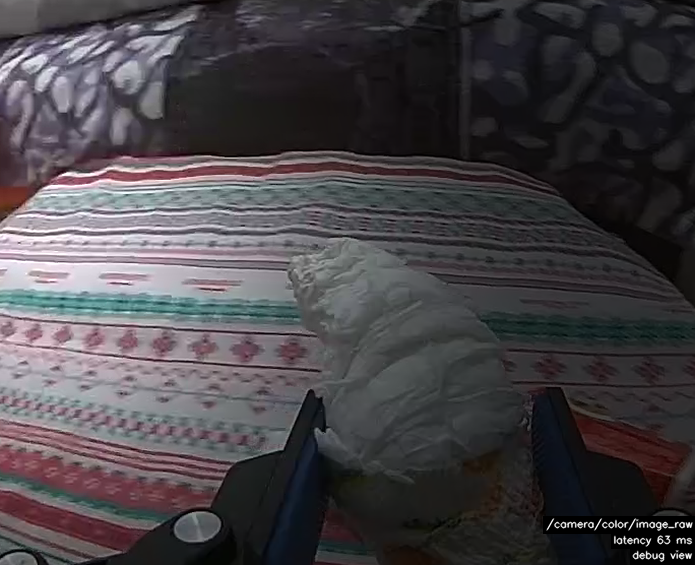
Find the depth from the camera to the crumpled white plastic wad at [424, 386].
4.0 inches
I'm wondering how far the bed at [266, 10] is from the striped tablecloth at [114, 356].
13.7 inches
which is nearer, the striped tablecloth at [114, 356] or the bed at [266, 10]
the striped tablecloth
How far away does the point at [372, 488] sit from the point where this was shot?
4.0 inches
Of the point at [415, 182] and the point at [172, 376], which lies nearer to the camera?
the point at [172, 376]
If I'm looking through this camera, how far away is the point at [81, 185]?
21.6 inches
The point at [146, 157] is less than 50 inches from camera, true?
yes
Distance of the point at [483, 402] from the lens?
4.0 inches
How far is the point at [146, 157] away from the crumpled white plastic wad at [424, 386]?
20.4 inches
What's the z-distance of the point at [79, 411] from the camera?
14.0 inches
